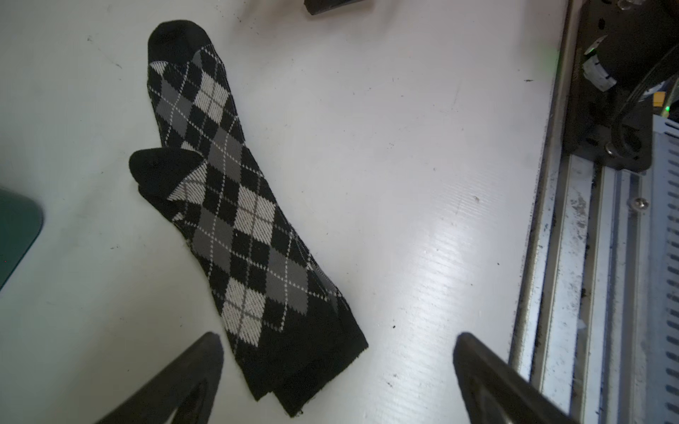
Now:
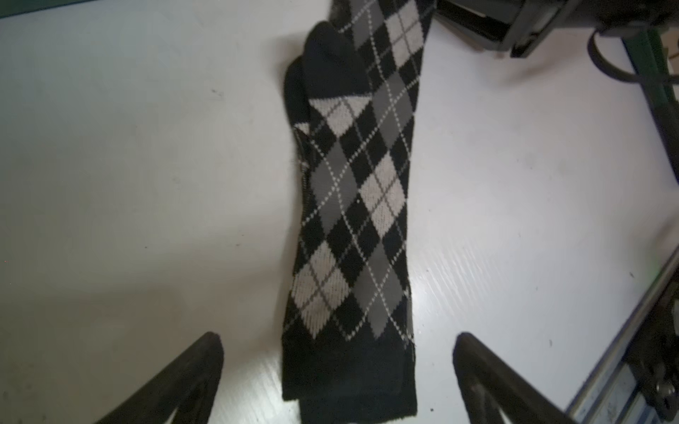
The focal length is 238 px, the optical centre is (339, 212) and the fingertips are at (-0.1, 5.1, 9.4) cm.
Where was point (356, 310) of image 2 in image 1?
[277, 306]
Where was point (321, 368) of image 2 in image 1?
[272, 363]
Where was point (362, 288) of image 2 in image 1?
[273, 289]
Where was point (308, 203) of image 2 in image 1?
[203, 263]
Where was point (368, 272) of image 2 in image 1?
[272, 275]
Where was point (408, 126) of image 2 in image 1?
[245, 155]
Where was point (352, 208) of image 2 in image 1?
[235, 242]
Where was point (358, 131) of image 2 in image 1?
[212, 189]
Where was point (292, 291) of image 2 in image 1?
[225, 326]
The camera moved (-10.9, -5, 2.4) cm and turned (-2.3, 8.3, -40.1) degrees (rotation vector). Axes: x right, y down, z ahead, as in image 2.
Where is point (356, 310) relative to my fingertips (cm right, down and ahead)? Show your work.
In image 1: (277, 306)
Lens distortion: small
With the camera's turn undone = (277, 306) rotated by (2.3, -8.3, 40.1) degrees = (196, 225)
Shift in x = 196 - 356 = -160 px
Pixels from centre = 196 - 339 = -143 px
Depth = (focal length * move right - pixels from centre * move ahead) / shift = (238 * (-10.9) - (-143) * 2.4) / (-160) = (-2594.2 - (-343.2)) / (-160) = -2251 / (-160) = 14.1 cm
Right of the camera ~ 1.0 cm
Down from the camera ~ 5.5 cm
Offset = (right, down, depth) - fingertips = (1.0, 5.5, 14.1) - (-0.1, 5.1, 9.4) = (1.1, 0.4, 4.7) cm
Would closing now pinch that exact spot? no
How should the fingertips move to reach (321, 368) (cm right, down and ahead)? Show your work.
In image 1: (272, 363)
Lens distortion: small
With the camera's turn undone = (272, 363) rotated by (2.3, -8.3, 40.1) degrees = (152, 268)
Shift in x = 152 - 321 = -169 px
Pixels from centre = 152 - 339 = -187 px
Depth = (focal length * move right - pixels from centre * move ahead) / shift = (238 * (-10.9) - (-187) * 2.4) / (-169) = (-2594.2 - (-448.8)) / (-169) = -2145.4 / (-169) = 12.7 cm
Right of the camera ~ -1.0 cm
Down from the camera ~ 7.8 cm
Offset = (right, down, depth) - fingertips = (-1.0, 7.8, 12.7) - (-0.1, 5.1, 9.4) = (-0.9, 2.7, 3.3) cm
Would closing now pinch that exact spot? no
